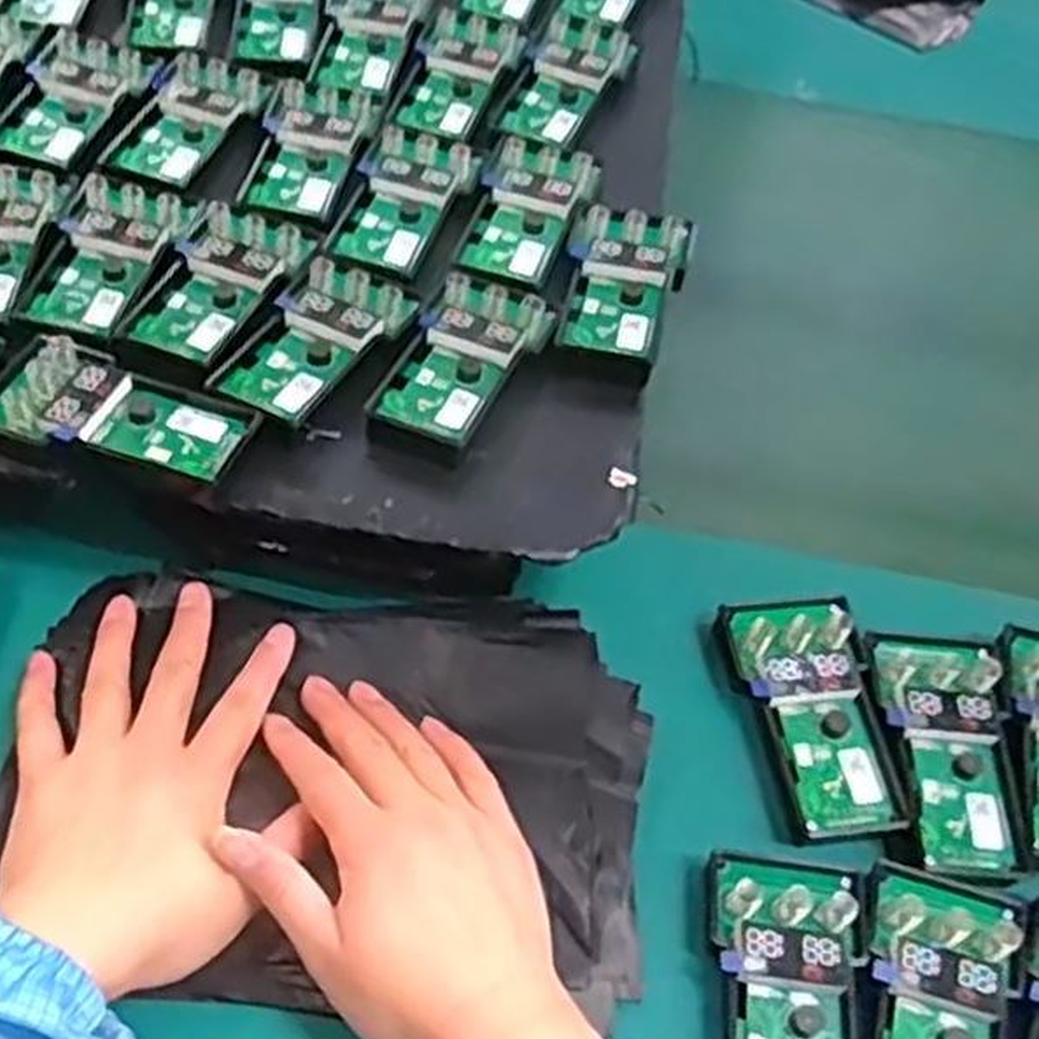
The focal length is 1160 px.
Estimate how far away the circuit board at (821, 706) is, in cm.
52.0
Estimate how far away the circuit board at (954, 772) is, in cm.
51.3
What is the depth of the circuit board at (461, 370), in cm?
54.2
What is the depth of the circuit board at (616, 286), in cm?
58.2
